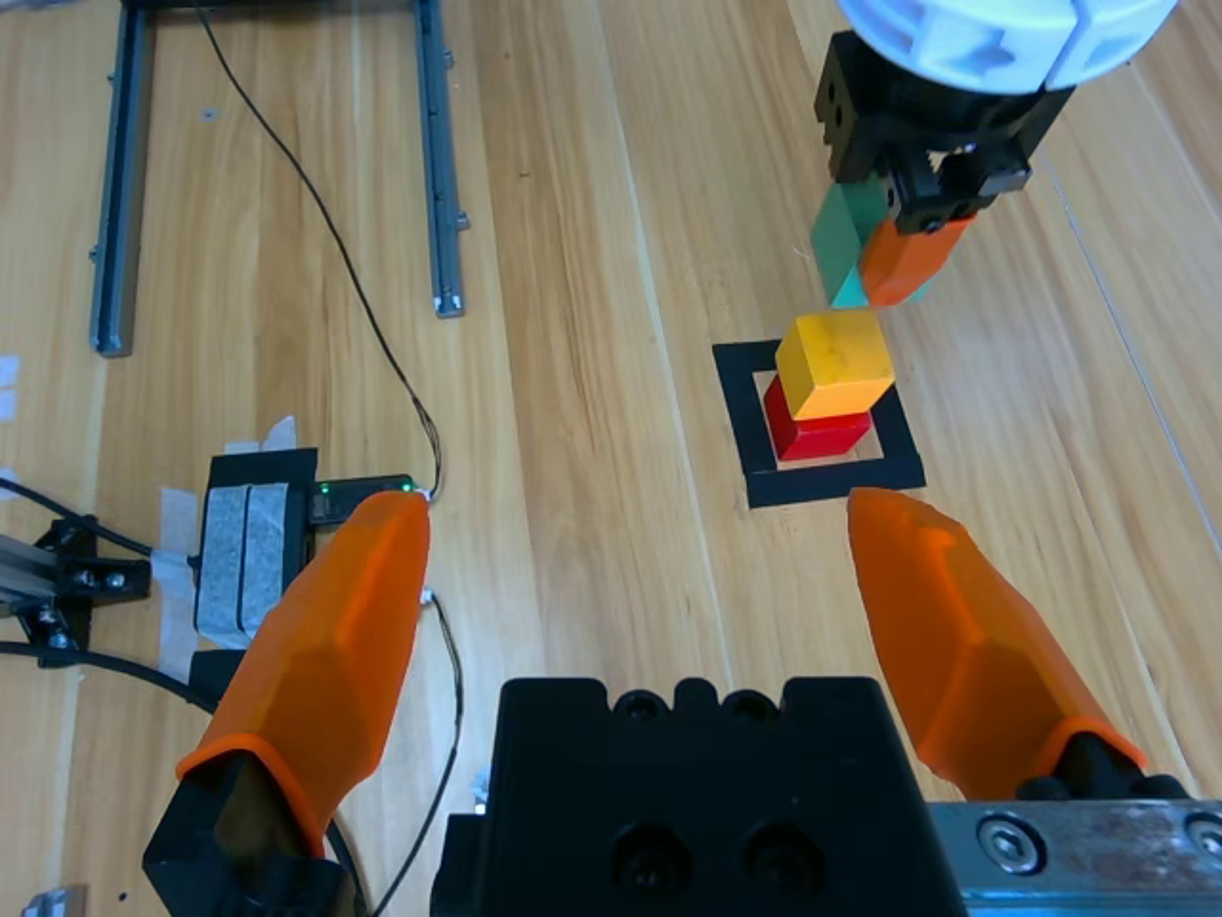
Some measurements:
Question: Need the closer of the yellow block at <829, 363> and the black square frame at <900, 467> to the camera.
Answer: The yellow block

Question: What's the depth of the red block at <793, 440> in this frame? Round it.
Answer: 39 cm

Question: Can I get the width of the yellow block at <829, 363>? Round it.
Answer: 5 cm

